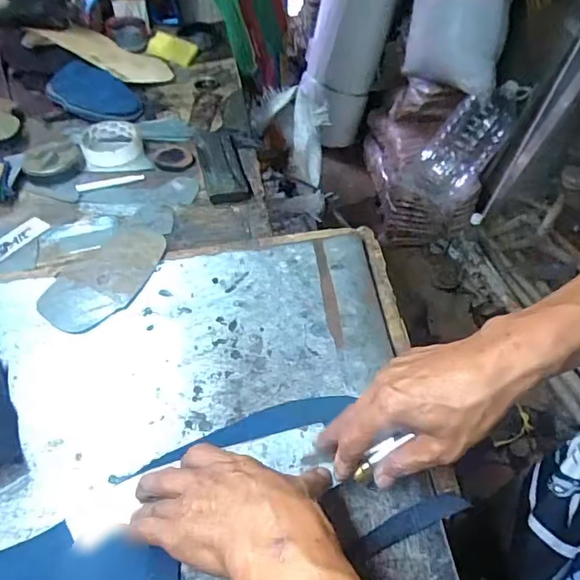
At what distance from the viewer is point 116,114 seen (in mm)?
850

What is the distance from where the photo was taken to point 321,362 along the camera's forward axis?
0.475m

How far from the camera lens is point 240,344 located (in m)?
0.493

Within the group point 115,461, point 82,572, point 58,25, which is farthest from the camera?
point 58,25

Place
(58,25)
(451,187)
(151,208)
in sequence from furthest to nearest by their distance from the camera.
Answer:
(451,187)
(58,25)
(151,208)

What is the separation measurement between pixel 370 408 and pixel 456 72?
1.755 meters

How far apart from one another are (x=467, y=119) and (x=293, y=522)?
1.646 metres

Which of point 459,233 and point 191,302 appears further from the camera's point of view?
point 459,233

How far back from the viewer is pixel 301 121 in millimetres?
1072

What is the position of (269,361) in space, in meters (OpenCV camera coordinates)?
(-0.019, 0.067, 0.480)

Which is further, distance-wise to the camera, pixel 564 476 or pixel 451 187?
pixel 451 187

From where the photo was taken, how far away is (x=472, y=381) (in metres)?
0.325

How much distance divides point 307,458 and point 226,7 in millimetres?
922

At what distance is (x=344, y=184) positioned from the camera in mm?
2196

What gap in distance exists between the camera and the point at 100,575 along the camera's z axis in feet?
1.187

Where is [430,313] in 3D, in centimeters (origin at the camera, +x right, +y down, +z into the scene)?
(47.5, 8.1, 172.9)

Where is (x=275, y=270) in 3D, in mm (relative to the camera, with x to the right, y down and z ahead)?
(-15, -21, 545)

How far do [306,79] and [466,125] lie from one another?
830mm

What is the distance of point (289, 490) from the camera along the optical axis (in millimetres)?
292

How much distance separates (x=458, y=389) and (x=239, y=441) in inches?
7.58

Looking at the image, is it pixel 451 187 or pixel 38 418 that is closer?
pixel 38 418

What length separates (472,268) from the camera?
1.730 m

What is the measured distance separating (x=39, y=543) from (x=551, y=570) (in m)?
0.412
